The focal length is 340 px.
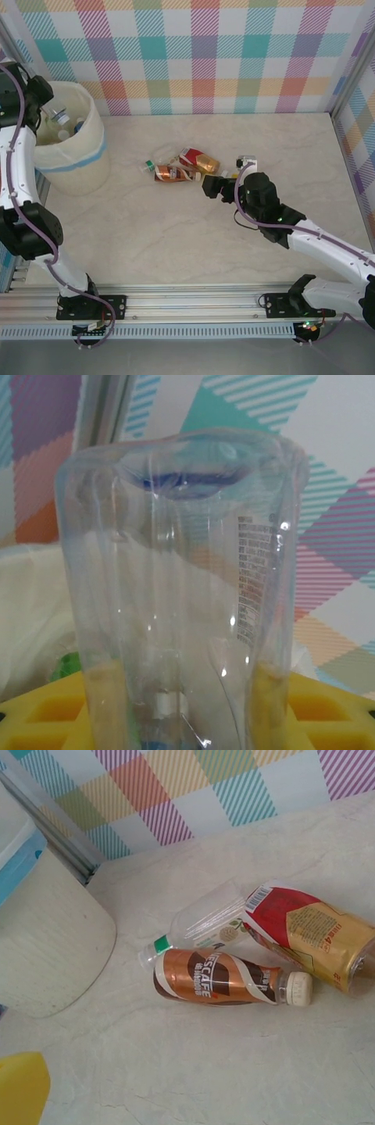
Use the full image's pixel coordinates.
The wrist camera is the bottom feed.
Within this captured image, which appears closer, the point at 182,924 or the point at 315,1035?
the point at 315,1035

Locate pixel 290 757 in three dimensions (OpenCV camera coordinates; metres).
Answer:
(0.149, -0.260, 0.475)

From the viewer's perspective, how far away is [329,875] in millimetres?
401

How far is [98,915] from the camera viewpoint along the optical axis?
0.549m

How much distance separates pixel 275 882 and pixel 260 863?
152mm

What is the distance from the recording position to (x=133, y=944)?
536 mm

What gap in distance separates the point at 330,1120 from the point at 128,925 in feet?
1.396

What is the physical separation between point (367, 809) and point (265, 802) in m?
0.168

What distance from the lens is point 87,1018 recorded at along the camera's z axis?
1.589 ft

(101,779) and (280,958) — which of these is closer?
(280,958)

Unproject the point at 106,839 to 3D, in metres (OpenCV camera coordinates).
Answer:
(-0.180, -0.218, 0.759)

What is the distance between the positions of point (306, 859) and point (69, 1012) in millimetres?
409

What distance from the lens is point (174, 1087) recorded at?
34.2 cm

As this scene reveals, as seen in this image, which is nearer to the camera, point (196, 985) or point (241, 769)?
point (196, 985)

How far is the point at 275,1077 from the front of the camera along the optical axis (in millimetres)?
292

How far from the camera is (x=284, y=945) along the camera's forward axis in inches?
12.15

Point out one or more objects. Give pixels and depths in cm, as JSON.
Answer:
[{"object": "green-capped bottle", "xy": [195, 925], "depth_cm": 39.2}, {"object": "brown-labelled bottle", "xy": [221, 977], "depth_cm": 32.7}, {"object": "red-and-gold bottle", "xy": [322, 935], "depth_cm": 27.7}]

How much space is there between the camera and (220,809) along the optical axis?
1.937 feet
